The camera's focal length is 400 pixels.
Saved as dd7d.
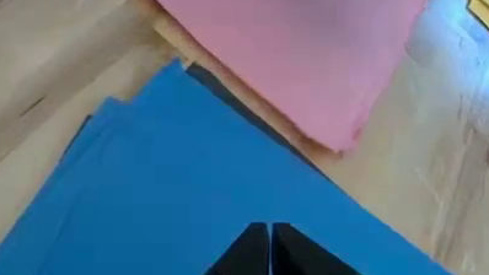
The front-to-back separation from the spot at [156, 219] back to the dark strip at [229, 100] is 4.9 cm.
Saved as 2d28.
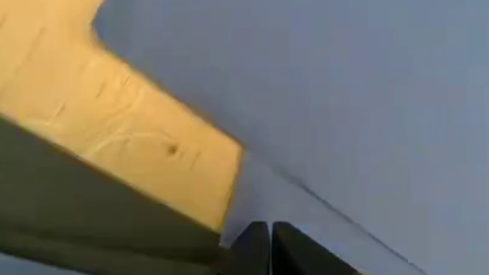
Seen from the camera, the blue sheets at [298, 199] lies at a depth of 12.5 cm.
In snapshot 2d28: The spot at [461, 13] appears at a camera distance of 15.5 cm.
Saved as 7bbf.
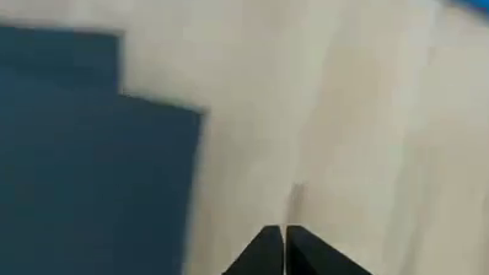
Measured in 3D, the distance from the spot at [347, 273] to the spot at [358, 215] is 8.9 cm.
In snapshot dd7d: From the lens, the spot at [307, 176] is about 22.8 cm away.
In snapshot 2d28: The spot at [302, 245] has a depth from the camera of 8.5 cm.
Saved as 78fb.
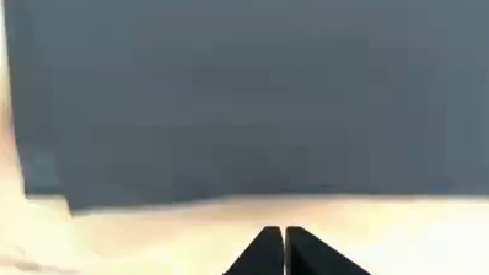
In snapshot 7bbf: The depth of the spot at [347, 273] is 7.0 cm.
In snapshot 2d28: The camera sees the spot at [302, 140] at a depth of 12.7 cm.
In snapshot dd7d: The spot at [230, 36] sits 24.4 cm from the camera.
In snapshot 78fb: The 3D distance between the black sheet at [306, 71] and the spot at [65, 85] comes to 6.7 cm.
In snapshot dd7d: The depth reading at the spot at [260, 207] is 20.4 cm.
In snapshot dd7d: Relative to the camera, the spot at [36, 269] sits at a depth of 14.6 cm.
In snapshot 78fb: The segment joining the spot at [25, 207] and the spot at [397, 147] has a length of 11.4 cm.
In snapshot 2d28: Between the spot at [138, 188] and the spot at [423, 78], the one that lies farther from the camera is the spot at [423, 78].
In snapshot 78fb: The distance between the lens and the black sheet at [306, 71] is 11.1 cm.
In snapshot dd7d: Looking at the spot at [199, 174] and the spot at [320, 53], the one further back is the spot at [320, 53].
